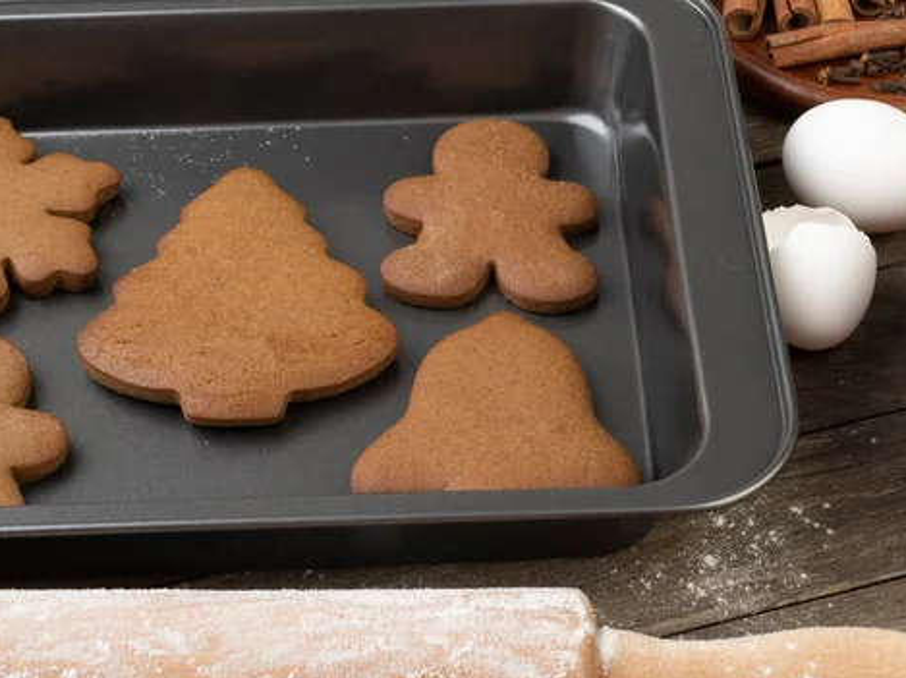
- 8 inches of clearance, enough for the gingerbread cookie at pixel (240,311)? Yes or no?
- yes
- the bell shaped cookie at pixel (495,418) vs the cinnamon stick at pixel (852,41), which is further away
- the cinnamon stick
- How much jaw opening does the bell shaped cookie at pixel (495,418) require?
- roughly 3.0 inches
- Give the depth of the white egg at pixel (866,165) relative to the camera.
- roughly 30.4 inches
